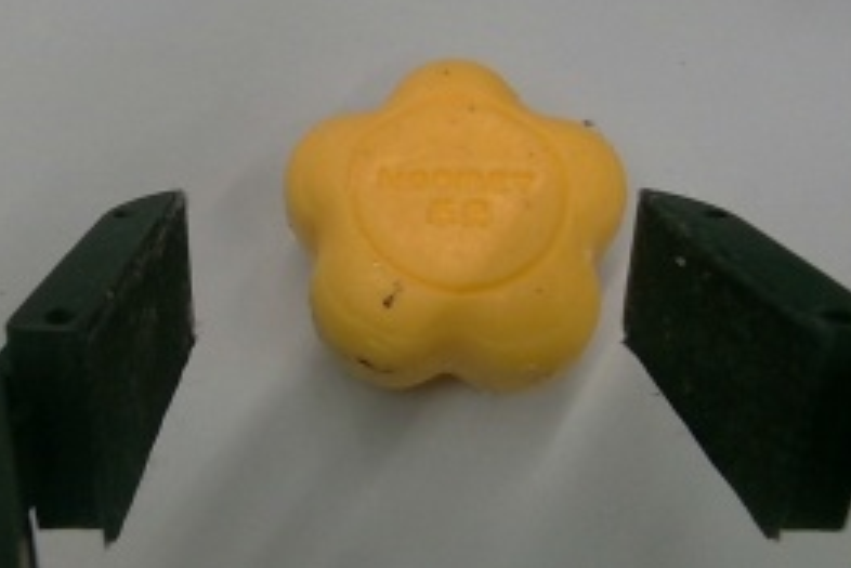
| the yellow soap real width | 5.9cm |
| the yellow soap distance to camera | 12.6cm |
